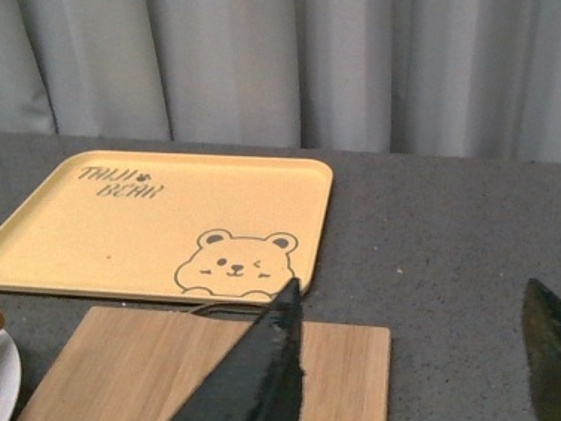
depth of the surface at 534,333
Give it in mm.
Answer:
Looks like 91mm.
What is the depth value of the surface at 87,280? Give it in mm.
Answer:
Its depth is about 554mm.
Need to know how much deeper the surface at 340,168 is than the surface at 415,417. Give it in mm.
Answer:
Just about 284mm.
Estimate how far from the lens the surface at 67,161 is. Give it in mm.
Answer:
It's roughly 715mm from the lens.
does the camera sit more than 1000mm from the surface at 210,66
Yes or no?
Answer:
No.
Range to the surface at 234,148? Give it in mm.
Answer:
741mm, roughly.
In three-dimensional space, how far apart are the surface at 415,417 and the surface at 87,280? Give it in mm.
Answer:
roughly 310mm
